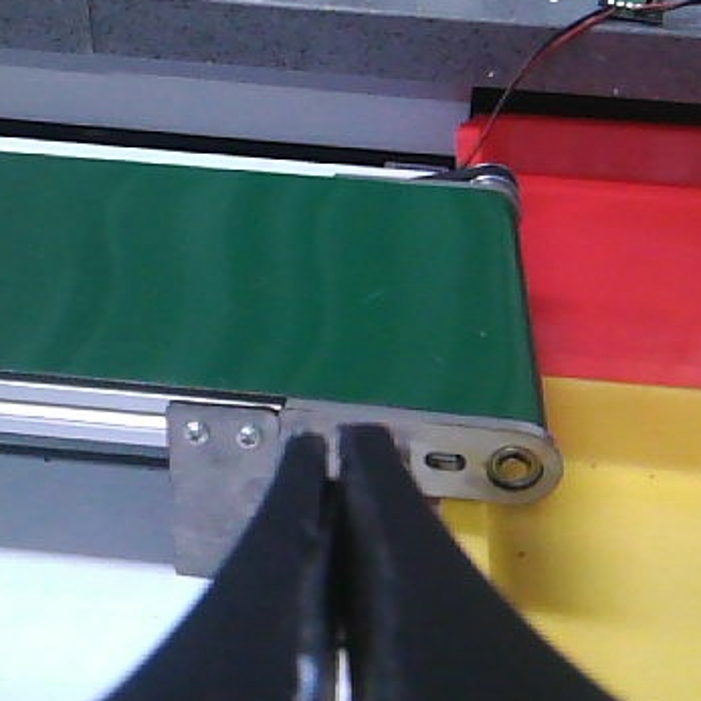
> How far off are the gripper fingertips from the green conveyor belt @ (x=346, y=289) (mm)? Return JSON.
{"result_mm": 229}
